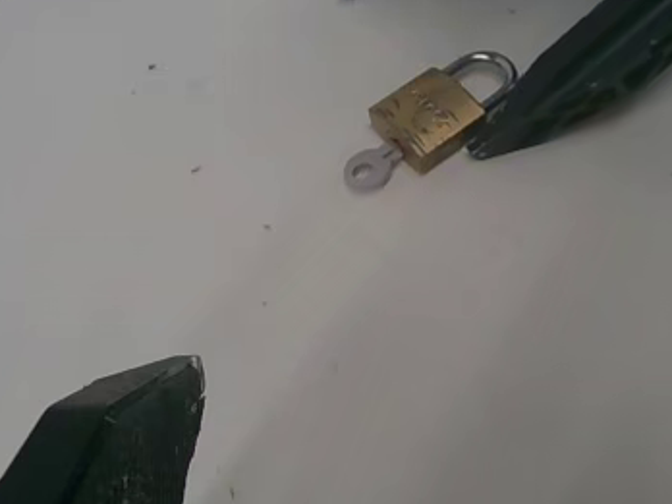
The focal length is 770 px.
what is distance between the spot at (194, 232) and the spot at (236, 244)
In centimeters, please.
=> 1.3 centimeters.
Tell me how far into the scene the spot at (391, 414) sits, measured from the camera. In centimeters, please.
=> 16.8 centimeters.
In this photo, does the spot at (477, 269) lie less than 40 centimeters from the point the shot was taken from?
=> Yes.
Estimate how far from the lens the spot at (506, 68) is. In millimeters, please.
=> 213 millimeters.
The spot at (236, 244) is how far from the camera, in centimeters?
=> 20.1 centimeters.
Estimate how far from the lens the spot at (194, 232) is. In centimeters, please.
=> 20.5 centimeters.
